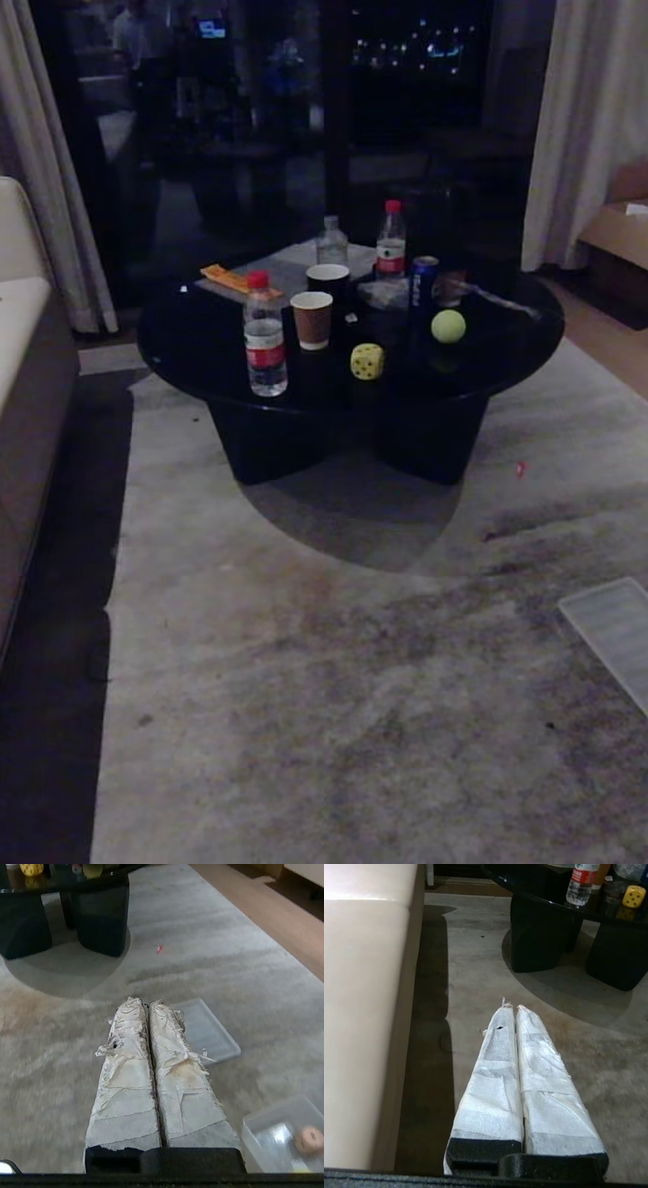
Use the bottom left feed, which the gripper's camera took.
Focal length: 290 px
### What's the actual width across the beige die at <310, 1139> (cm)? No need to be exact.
I'd estimate 6 cm.

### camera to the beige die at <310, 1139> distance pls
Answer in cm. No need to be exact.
Roughly 65 cm from the viewpoint.

